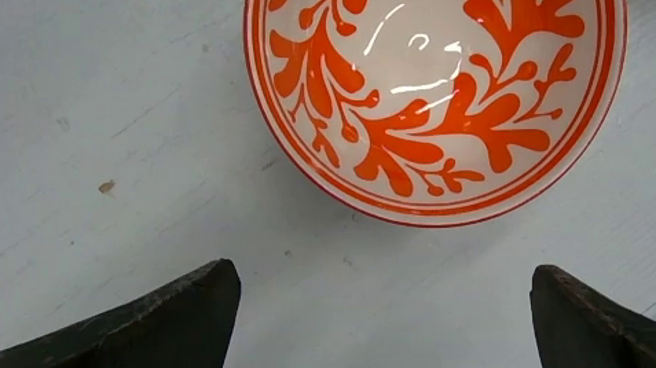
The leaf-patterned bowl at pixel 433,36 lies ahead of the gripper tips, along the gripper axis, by 102mm.
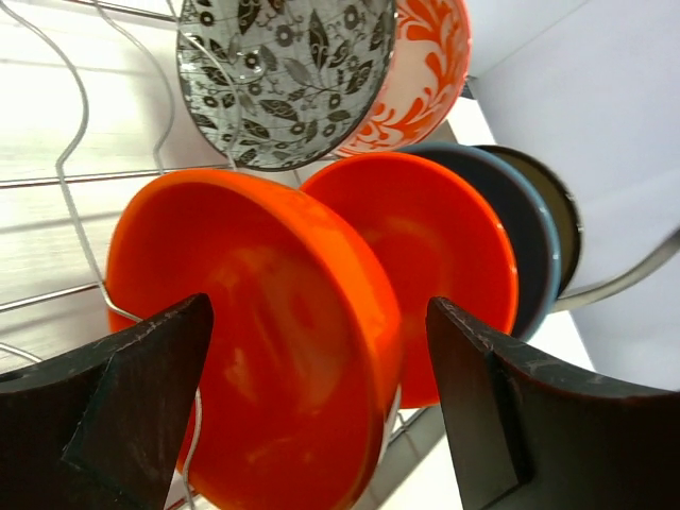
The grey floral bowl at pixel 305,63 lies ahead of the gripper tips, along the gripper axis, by 150mm.
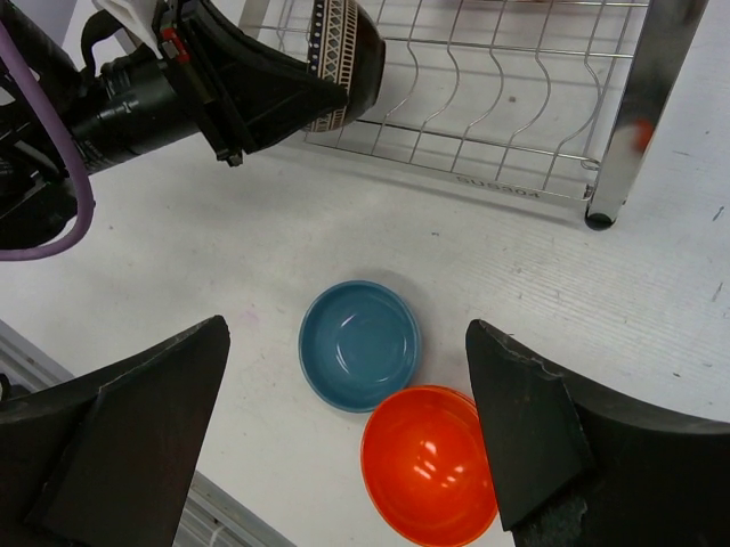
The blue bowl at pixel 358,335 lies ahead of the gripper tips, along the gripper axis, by 153mm.
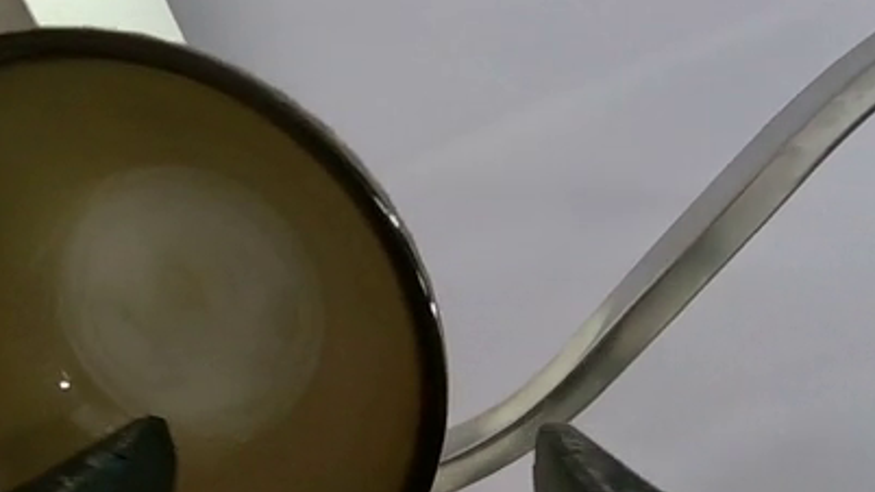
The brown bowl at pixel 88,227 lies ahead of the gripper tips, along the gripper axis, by 28mm.
